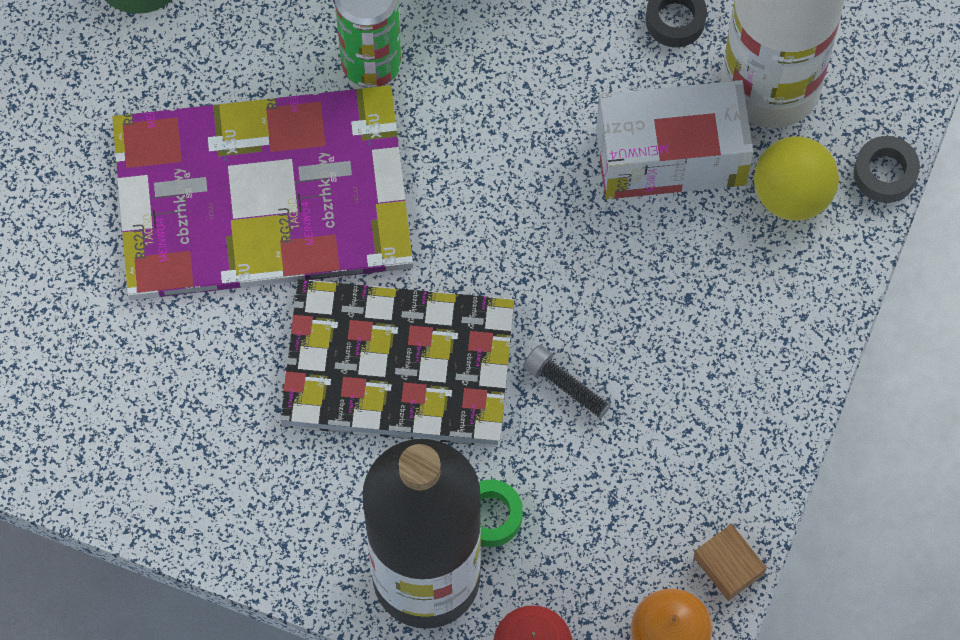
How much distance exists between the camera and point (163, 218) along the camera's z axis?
2.550 metres

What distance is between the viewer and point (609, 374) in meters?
2.517

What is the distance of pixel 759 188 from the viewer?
252.7cm

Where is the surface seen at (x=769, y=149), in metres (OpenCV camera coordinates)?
(0.243, -0.143, 2.527)

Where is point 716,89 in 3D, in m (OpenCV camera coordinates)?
(0.198, -0.193, 2.523)

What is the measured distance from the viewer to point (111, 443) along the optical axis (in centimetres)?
249.6

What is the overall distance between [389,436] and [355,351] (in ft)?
0.250

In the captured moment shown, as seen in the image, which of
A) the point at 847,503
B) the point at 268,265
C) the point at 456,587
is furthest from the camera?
the point at 847,503

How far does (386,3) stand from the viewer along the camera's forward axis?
248.4 centimetres

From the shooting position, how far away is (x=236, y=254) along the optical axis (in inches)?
99.95

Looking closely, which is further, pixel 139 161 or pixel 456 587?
pixel 139 161

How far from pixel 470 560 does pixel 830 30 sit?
525 mm

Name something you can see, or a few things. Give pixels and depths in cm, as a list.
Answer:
- bottle [423,532]: 221.0 cm
- book [261,192]: 255.8 cm

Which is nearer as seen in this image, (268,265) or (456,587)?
(456,587)

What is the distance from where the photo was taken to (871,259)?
8.372ft

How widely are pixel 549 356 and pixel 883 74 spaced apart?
39.5 cm

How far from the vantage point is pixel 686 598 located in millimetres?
2397

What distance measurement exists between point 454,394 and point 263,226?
0.728 feet
